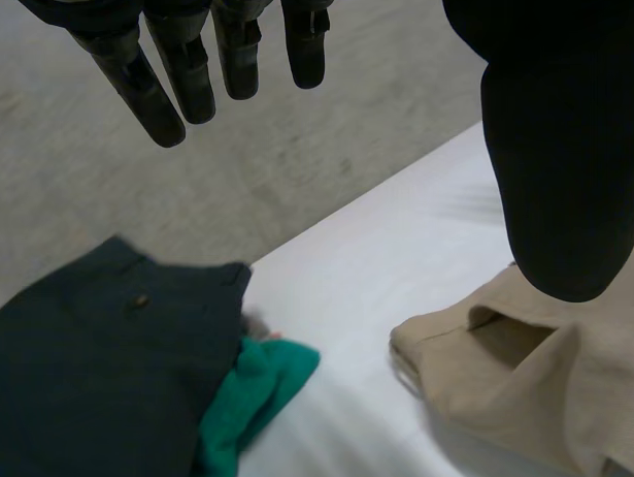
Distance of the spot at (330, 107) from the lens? 80 centimetres
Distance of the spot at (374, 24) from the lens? 82 centimetres
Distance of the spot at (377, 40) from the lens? 83 centimetres
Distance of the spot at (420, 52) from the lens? 87 centimetres
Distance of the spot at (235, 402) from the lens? 32 centimetres
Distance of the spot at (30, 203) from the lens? 62 centimetres
